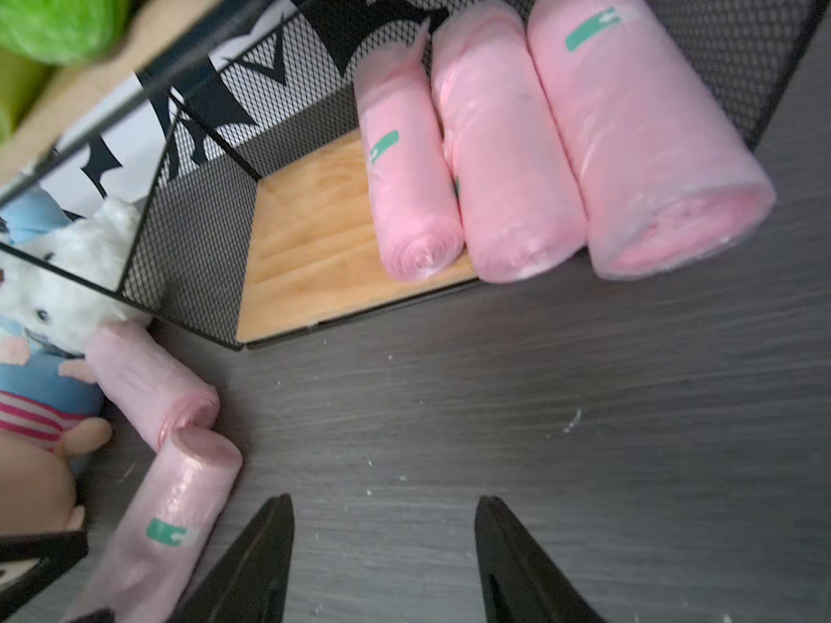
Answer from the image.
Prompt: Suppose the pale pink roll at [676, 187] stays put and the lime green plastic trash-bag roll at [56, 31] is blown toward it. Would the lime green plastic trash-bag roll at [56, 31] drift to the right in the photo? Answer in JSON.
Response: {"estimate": "yes"}

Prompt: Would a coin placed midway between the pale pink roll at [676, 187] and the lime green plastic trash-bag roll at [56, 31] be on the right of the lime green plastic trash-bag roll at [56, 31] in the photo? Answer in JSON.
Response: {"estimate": "yes"}

